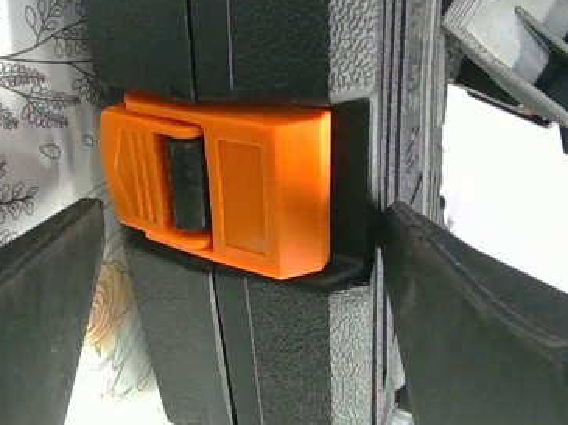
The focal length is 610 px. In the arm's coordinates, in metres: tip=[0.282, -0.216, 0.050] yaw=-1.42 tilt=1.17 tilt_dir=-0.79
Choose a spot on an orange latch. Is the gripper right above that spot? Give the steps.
Orange latch: at (266, 151)
Spot straight below the gripper: (239, 211)
Offset right in the image ~ -0.016 m, after correcting for the viewing angle (in raw pixels, the point is right of the landing spot)
Offset up in the image ~ 0.023 m
Image right, in the arm's axes = (cos(yaw), sin(yaw)) = (cos(-1.42), sin(-1.42)) = (0.150, -0.989)
Image up, in the arm's axes = (-sin(yaw), cos(yaw)) = (0.989, 0.150)
Move = offset right * image right + offset up * image up = -0.016 * (0.150, -0.989) + 0.023 * (0.989, 0.150) = (0.020, 0.019) m
Target = tip + move = (0.282, -0.216) + (0.020, 0.019) = (0.302, -0.197) m
Distance to move = sqrt(0.020**2 + 0.019**2) = 0.028 m
Lined up (within 0.02 m)? 0.028 >= 0.02, so no
